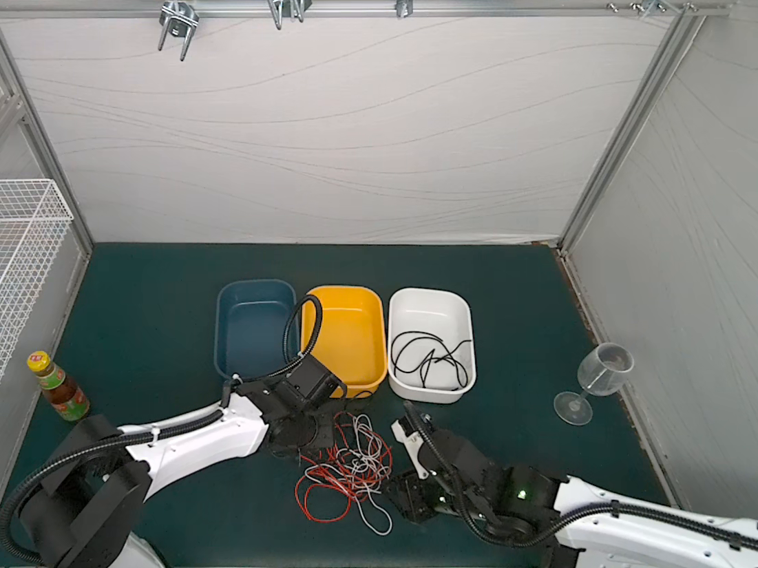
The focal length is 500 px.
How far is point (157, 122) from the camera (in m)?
1.01
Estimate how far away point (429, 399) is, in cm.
96.2
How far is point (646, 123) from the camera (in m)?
0.99
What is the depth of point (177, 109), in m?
0.99
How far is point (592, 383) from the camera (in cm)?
88.4
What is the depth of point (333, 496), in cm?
83.4
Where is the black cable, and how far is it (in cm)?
(455, 361), 101.8 cm
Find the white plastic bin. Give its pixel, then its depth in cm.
(432, 359), 100.5 cm
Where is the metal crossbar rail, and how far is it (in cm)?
(162, 4), 78.7 cm
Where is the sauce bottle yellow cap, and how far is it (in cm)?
(70, 403), 88.7 cm
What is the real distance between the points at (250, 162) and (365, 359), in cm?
48.8
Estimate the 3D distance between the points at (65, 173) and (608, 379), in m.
1.14
